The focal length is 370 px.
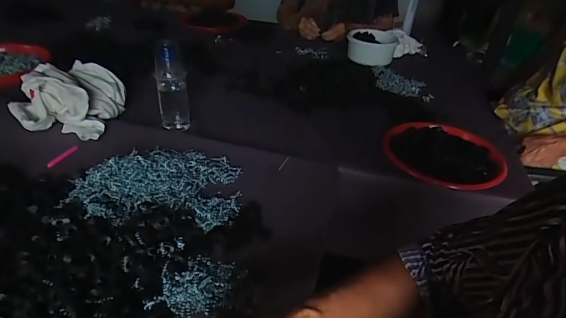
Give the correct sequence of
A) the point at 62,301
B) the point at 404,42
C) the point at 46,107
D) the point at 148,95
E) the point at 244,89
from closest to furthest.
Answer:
the point at 62,301
the point at 46,107
the point at 148,95
the point at 244,89
the point at 404,42

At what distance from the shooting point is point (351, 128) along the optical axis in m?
0.923

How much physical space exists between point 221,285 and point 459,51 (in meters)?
2.457

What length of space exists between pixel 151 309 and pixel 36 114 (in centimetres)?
52.6

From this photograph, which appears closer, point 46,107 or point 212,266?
point 212,266

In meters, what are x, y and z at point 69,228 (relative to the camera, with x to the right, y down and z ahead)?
(-0.282, 0.092, 0.484)

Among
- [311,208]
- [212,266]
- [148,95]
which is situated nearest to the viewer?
[212,266]

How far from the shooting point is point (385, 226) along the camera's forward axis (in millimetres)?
672

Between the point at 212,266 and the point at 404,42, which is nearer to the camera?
the point at 212,266

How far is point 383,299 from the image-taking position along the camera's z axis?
1.247 feet

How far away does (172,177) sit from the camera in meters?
0.613

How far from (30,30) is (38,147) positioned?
69.0cm

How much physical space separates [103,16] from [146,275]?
1.260 meters

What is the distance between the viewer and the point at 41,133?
70.0 centimetres

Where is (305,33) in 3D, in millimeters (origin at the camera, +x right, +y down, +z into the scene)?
(85, -475, 1383)

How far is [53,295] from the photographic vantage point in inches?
15.12

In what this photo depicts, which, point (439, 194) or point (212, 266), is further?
point (439, 194)

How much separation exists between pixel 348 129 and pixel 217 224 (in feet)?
1.594

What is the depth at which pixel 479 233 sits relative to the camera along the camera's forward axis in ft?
1.114

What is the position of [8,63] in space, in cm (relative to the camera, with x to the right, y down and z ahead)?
(-74.1, -25.7, 99.0)

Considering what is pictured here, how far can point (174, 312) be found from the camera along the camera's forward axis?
427 millimetres

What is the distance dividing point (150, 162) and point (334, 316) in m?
0.425

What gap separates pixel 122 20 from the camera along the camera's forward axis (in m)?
1.301
